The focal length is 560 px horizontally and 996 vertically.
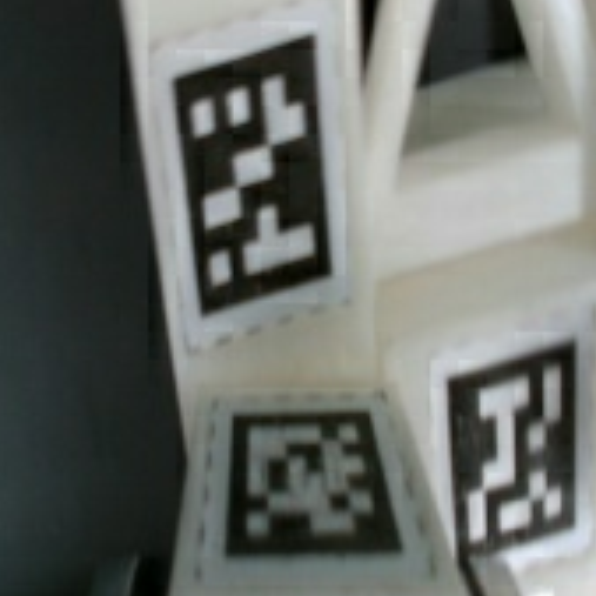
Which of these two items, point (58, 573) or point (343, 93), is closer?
point (343, 93)

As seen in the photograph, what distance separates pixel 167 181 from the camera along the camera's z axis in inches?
3.11

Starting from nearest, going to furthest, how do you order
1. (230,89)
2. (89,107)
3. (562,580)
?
(230,89)
(562,580)
(89,107)

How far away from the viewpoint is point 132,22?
0.07 meters

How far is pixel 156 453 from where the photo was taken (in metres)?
0.19

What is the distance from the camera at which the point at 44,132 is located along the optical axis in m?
0.17

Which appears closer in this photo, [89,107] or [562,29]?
[562,29]

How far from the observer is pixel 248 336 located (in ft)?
0.28

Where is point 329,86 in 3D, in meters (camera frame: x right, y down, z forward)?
(0.004, -0.017, 0.078)

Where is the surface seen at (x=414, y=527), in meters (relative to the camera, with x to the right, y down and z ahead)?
(0.013, 0.015, 0.065)

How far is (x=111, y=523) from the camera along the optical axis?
19.8 centimetres

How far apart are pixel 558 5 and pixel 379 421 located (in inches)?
1.79

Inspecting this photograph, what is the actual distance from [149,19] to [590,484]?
81 millimetres

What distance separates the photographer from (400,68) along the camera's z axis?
0.287 feet

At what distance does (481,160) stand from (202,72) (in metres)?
0.05

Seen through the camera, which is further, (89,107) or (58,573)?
(58,573)

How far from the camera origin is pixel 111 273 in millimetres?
180

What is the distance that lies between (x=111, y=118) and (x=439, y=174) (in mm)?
113

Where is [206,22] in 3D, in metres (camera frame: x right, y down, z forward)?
(-0.012, -0.021, 0.075)

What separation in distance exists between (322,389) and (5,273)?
0.14 meters

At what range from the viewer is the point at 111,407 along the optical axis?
19.0 centimetres

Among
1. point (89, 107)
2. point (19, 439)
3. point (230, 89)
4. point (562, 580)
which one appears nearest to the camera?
point (230, 89)

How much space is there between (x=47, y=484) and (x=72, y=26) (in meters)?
0.09
